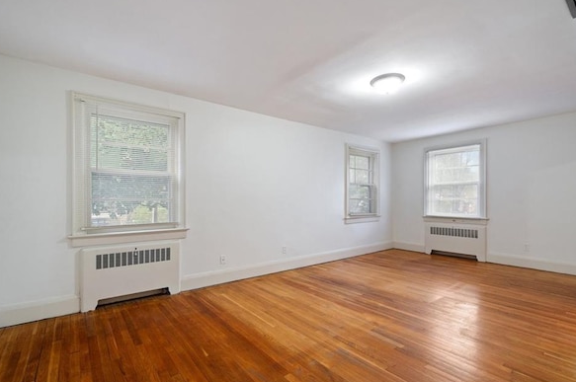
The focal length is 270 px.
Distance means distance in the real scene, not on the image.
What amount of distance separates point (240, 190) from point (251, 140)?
80 centimetres

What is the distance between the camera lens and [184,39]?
238 cm

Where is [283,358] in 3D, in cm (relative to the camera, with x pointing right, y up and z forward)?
(-4, -127, 204)

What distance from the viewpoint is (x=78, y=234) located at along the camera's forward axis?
114 inches

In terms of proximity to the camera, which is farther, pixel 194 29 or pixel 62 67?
pixel 62 67

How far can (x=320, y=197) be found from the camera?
5254mm

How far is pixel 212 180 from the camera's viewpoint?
3.89 metres

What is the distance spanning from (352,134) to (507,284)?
144 inches

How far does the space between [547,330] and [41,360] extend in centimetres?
424

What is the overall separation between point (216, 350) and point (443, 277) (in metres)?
3.59

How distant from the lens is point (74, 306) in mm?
2838

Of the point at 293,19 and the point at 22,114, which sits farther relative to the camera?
the point at 22,114

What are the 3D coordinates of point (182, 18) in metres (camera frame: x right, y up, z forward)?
(-0.80, 1.31, 2.10)

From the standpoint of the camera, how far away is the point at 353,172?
602 centimetres

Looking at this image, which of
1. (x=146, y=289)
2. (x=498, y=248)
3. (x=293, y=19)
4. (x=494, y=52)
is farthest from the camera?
(x=498, y=248)

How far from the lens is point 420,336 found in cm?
239

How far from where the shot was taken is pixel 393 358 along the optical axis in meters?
2.04

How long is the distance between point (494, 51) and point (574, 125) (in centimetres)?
324

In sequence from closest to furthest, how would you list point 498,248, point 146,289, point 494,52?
point 494,52 < point 146,289 < point 498,248

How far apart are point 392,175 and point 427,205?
110 centimetres

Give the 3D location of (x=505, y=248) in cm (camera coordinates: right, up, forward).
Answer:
(399, -106, 505)

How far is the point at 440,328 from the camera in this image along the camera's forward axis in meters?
2.54
